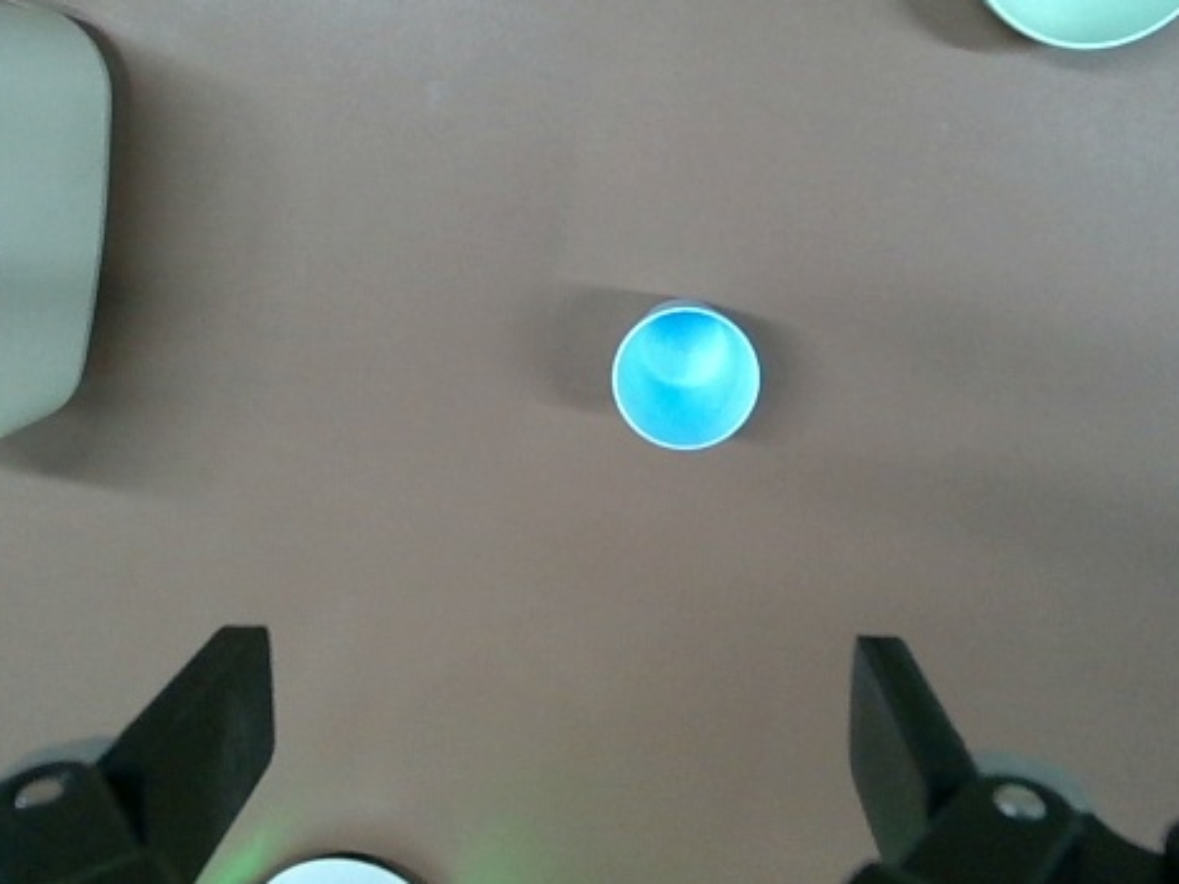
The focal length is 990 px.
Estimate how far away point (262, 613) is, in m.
0.648
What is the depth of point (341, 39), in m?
0.572
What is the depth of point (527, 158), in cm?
58.1
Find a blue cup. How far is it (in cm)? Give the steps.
Location: (687, 367)
Edges: (635, 429), (735, 328)
Span in the image = √((735 − 635)² + (429 − 328)²) = 142 px
Real span ≈ 8.4 cm
Distance from the camera = focal length × real span / span in the image = 990 × 8.4 / 142 = 58.6 cm
